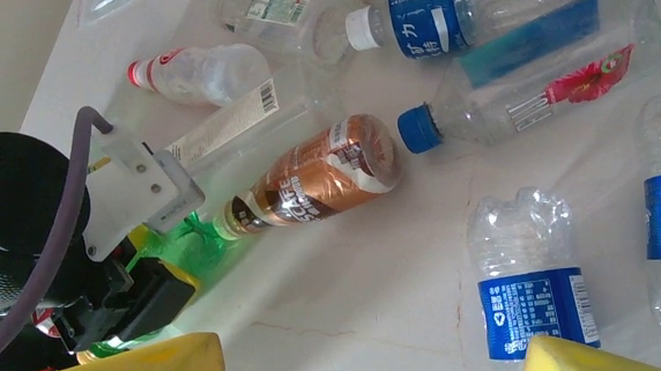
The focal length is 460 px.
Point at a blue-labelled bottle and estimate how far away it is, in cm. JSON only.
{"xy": [520, 239], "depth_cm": 23.2}
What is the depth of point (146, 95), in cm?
52.1
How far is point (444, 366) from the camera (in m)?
0.29
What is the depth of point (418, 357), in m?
0.30
